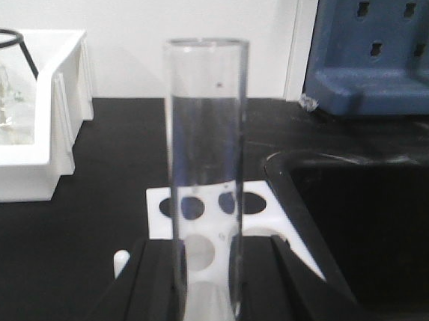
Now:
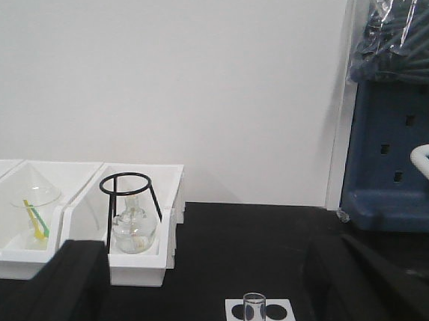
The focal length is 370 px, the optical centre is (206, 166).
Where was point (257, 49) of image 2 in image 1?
out of view
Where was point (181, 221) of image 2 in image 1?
[89, 118]
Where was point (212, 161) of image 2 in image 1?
[131, 35]
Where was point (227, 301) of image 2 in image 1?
[149, 192]
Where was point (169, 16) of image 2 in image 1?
out of view
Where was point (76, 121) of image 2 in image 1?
out of view
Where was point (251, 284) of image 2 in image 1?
hidden
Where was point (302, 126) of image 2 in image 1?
out of view
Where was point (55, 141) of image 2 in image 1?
out of view
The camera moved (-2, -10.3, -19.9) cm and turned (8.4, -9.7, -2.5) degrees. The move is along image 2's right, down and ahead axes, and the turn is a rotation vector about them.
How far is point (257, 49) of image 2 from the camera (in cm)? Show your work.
Match in image 1: out of view, so can't triangulate
Depth: about 67.7 cm
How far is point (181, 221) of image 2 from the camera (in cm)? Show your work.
Match in image 1: (89, 118)
Lens distortion: small
Without the rotation = (89, 118) rotated by (-8.4, 9.7, 2.5) degrees = (157, 170)
Shift in y = 170 - 221 = -51 px
Pixels from centre = 170 - 166 = 4 px
Depth = (focal length * move down - pixels from centre * move ahead) / shift = (370 * (-10.3) - 4 * (-19.9)) / (-51) = (-3811 - (-79.6)) / (-51) = -3731.4 / (-51) = 73.2 cm
